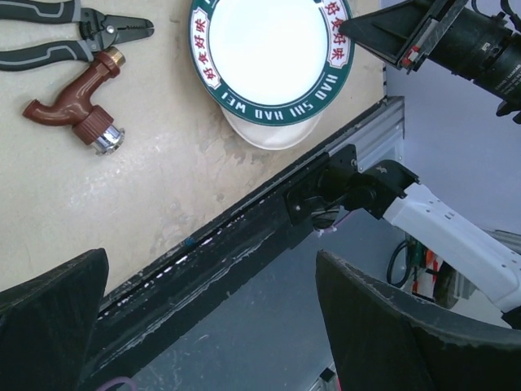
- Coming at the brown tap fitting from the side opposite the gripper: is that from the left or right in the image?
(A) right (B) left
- B
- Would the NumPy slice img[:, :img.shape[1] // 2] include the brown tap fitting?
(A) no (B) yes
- B
